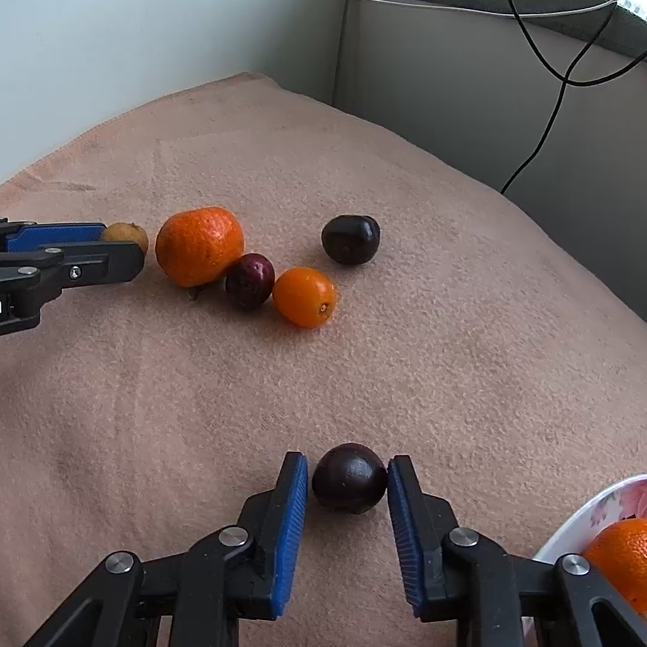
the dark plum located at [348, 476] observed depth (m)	0.116
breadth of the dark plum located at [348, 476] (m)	0.024
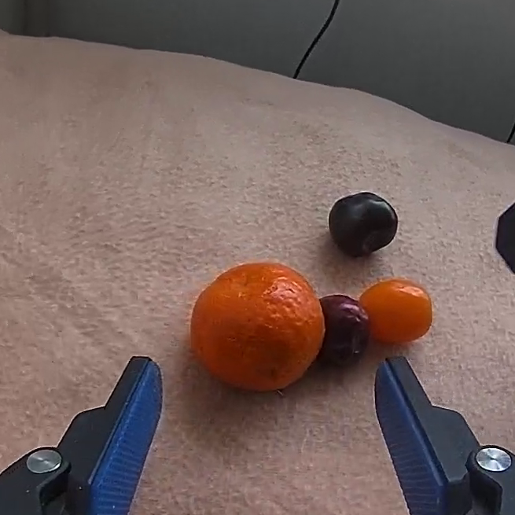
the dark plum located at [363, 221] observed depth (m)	0.192
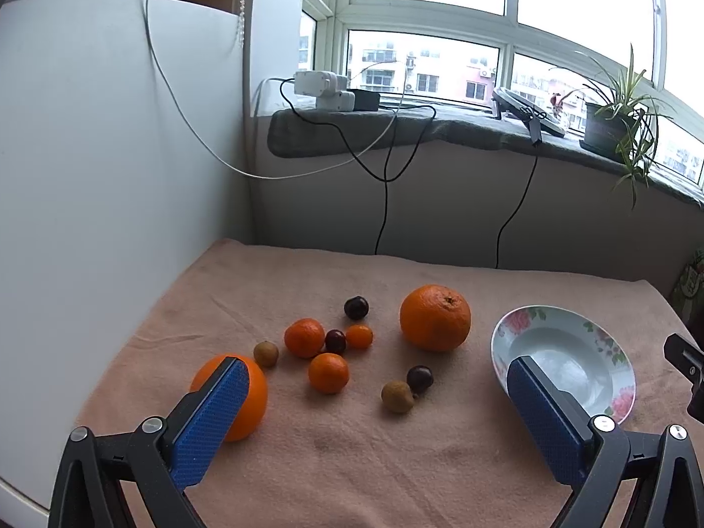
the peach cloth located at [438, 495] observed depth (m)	0.184
